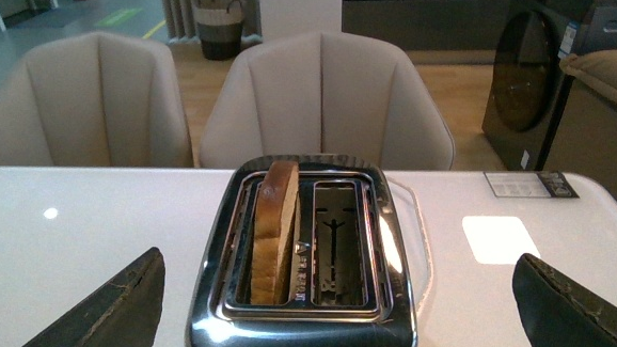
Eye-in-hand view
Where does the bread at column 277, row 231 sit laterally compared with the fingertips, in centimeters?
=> left: 2.7 centimeters
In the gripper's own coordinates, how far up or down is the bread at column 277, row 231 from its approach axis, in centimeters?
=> down: 11.7 centimeters
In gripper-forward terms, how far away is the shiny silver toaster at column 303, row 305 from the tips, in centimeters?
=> 12.5 centimeters
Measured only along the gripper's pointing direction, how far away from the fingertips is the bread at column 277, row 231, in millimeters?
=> 162 millimeters
